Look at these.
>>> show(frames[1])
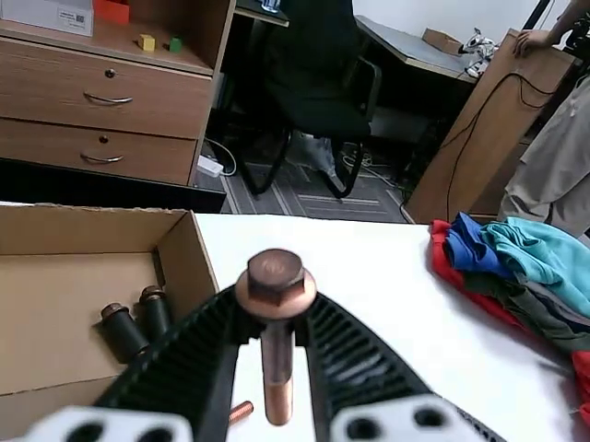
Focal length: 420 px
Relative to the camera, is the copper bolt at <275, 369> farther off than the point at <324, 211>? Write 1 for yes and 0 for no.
0

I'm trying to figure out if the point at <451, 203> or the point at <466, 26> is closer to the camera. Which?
the point at <451, 203>

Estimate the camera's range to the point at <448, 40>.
241 cm

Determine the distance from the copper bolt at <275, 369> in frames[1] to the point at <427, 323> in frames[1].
36 cm

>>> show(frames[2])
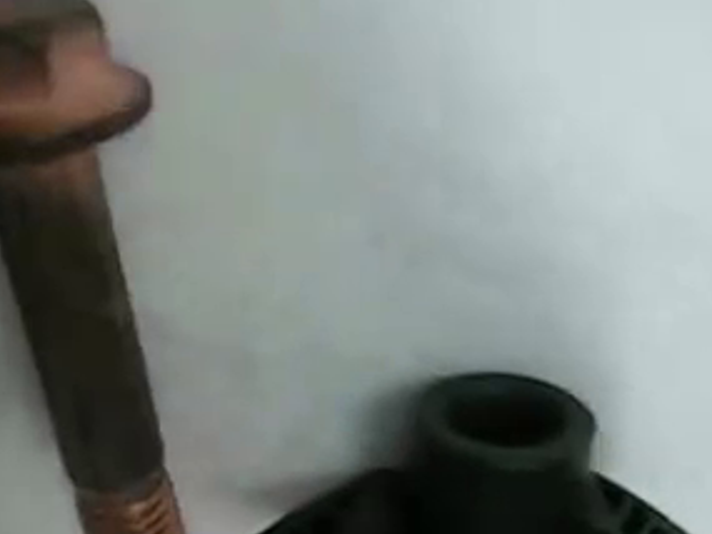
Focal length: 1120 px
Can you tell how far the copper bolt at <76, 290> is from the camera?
10 cm

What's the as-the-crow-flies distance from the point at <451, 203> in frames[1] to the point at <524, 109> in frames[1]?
56 cm

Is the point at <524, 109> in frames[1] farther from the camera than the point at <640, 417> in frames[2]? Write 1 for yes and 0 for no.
1

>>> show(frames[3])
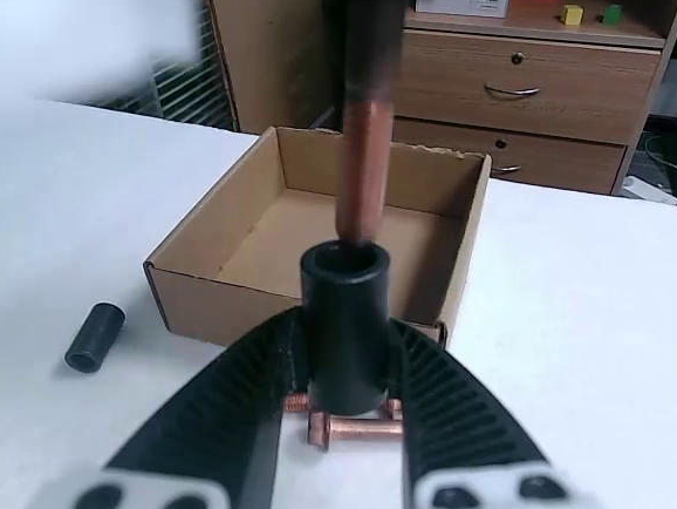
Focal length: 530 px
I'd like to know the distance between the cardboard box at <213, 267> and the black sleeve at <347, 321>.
23 cm

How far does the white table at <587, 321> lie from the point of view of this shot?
30 cm

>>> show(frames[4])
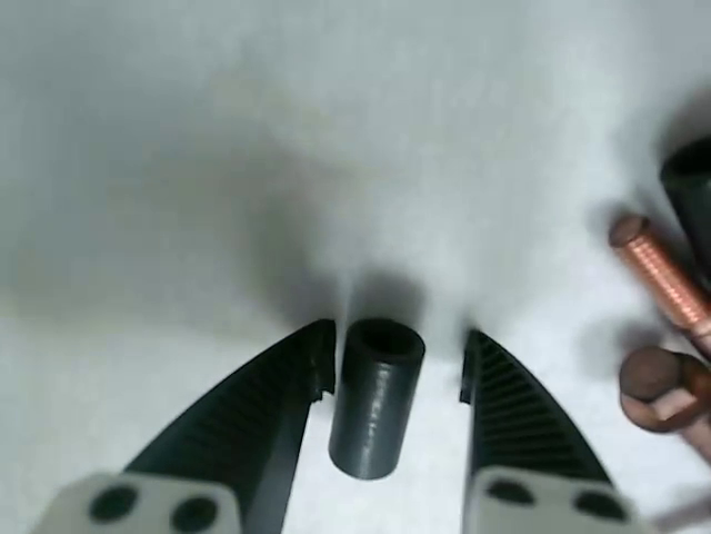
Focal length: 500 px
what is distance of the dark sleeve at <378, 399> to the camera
12 cm

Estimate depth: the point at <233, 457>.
9 cm

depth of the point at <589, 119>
11 cm

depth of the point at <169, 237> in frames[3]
29 cm

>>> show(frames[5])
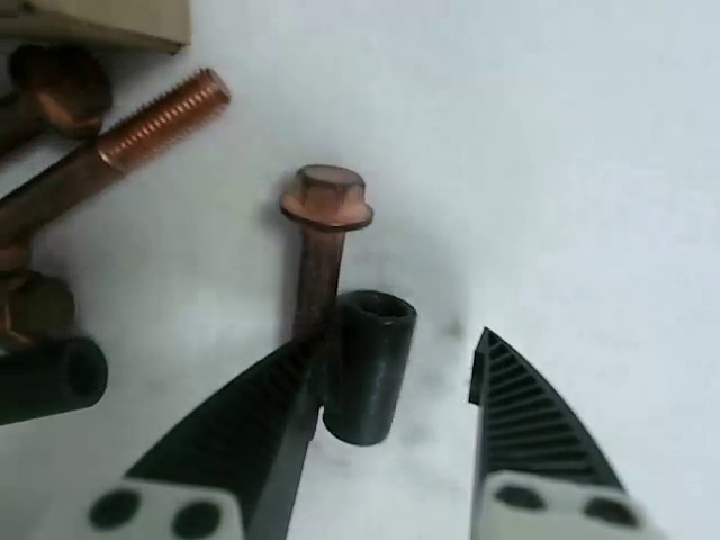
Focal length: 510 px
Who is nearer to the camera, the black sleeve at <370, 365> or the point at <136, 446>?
the black sleeve at <370, 365>

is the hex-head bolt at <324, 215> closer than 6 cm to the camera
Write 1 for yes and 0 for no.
0

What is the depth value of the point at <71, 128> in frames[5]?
12 cm

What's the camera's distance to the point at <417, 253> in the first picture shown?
56 cm

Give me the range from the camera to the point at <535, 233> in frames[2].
10 cm

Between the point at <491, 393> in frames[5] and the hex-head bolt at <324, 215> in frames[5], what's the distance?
6 cm

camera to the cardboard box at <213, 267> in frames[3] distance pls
34 cm

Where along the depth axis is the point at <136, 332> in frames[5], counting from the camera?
15 cm

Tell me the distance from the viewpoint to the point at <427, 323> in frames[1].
46 cm

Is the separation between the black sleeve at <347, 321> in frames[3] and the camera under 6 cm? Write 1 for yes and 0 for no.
0

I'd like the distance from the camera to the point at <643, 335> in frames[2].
11 cm

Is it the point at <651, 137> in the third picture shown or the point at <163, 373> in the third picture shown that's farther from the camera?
the point at <651, 137> in the third picture shown

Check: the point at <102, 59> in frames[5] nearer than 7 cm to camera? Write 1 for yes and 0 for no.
0

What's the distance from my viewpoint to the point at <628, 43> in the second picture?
10 cm

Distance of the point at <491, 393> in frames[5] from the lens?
11 cm

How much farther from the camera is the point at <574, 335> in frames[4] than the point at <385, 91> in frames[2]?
3 cm

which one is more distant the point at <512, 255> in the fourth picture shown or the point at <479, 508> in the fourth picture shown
the point at <512, 255> in the fourth picture shown

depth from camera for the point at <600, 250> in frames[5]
14 cm

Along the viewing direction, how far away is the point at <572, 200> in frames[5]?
13 cm

